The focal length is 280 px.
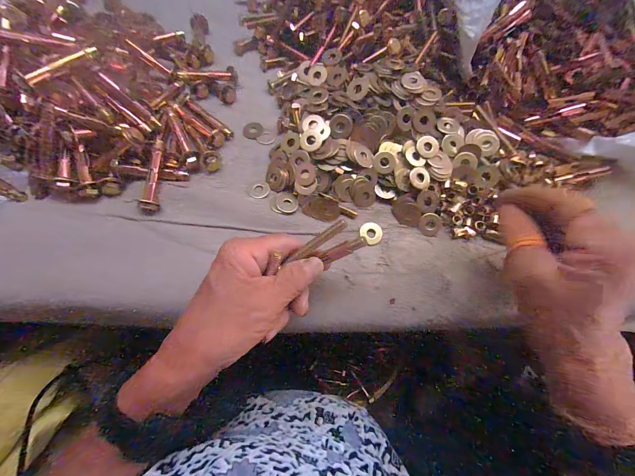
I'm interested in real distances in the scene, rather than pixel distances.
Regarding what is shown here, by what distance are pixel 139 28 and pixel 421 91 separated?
0.296 m

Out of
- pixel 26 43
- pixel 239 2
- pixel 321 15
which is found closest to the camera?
pixel 26 43

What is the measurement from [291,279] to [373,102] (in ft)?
0.601

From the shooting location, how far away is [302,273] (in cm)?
19.5

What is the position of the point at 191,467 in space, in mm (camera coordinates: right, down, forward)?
(-91, 165, 200)

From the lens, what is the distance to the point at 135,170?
25.3cm

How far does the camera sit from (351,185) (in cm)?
26.0

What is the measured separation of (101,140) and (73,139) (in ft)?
0.060

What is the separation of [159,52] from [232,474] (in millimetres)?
399

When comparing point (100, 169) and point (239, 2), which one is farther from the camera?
point (239, 2)

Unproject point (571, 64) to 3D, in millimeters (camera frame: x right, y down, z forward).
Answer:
(238, -163, 260)

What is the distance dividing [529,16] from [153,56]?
38.4 cm

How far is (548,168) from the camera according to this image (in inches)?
10.55

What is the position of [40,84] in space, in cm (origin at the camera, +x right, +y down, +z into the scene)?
(-21.2, -11.8, 21.3)

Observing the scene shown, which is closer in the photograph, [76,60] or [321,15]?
[76,60]

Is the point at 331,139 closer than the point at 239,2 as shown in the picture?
Yes

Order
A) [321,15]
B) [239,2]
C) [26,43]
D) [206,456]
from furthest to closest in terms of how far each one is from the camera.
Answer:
[239,2] > [321,15] > [26,43] > [206,456]

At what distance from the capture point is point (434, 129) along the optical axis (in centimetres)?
26.4

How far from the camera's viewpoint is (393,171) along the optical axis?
0.848 feet

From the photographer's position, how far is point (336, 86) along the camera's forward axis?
0.890ft

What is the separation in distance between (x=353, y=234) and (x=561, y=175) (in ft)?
0.706

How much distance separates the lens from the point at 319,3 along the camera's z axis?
0.286m

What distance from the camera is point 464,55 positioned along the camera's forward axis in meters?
0.267
